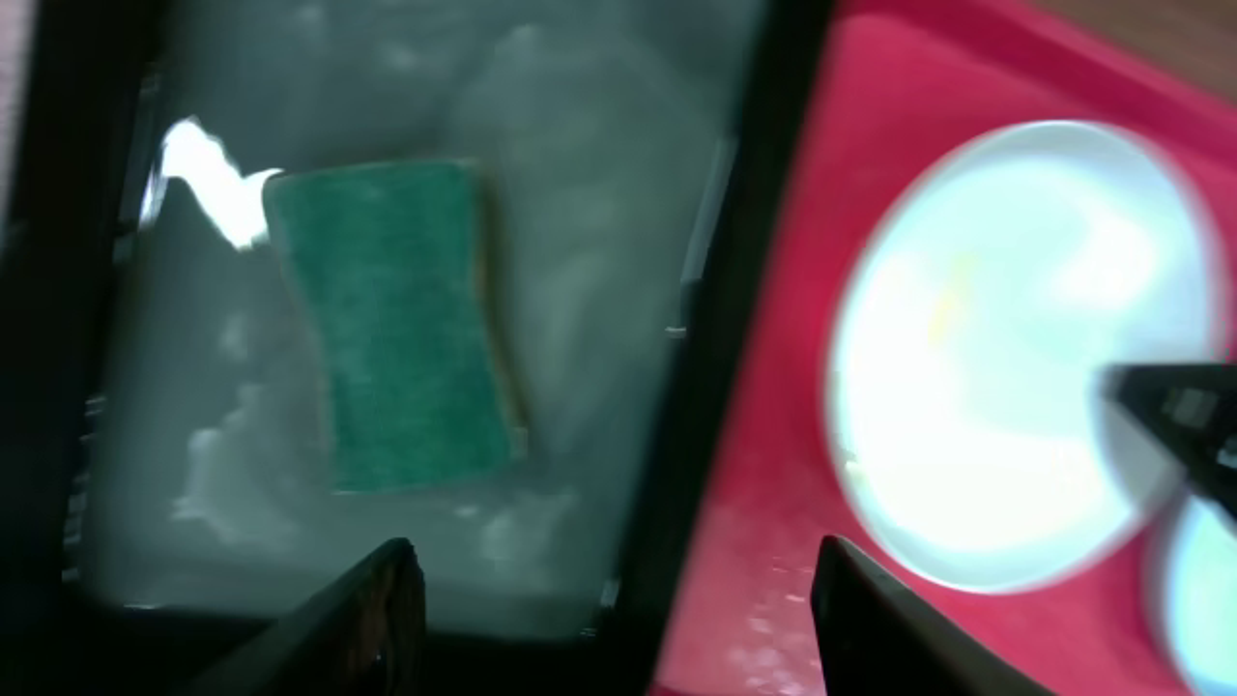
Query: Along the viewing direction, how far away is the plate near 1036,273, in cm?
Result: 25.6 cm
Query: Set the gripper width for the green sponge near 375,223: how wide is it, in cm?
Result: 4.6 cm
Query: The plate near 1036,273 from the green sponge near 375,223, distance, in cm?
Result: 25.4 cm
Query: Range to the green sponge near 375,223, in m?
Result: 0.166 m
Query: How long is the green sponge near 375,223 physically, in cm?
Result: 8.9 cm
